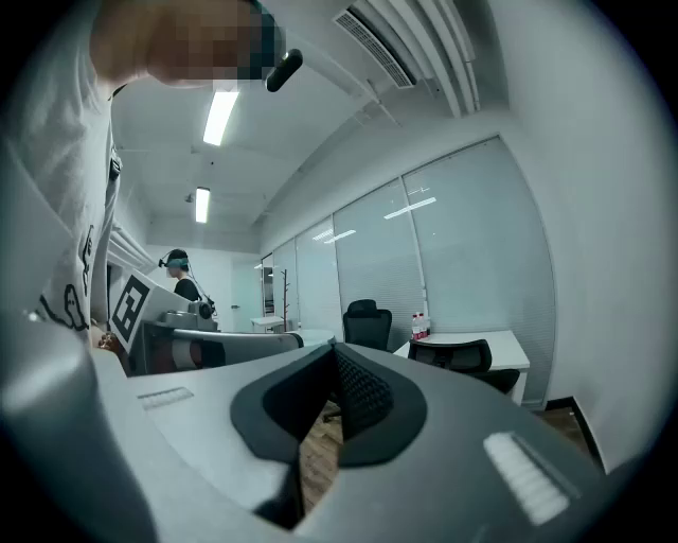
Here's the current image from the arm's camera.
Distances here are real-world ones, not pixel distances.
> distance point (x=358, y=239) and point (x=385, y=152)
1.15 m
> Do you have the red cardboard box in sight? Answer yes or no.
No
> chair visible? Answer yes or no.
Yes
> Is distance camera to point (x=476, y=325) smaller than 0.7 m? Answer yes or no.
No
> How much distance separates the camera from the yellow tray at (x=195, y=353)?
Not visible
